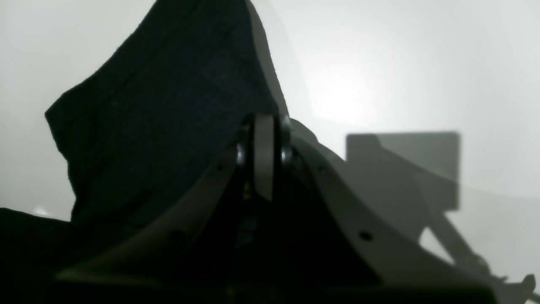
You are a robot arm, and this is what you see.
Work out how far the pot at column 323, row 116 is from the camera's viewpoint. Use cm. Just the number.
Not in frame.
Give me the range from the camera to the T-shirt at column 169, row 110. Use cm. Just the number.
15.4
